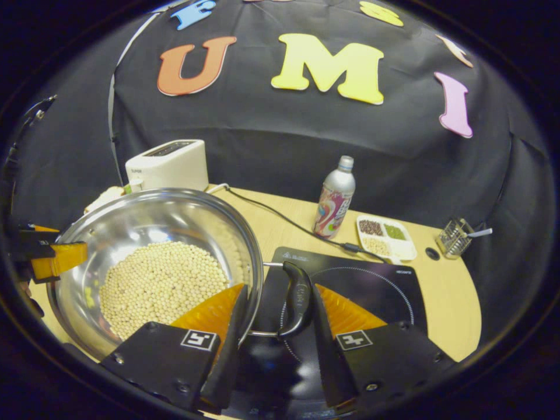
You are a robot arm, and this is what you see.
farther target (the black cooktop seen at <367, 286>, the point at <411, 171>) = the point at <411, 171>
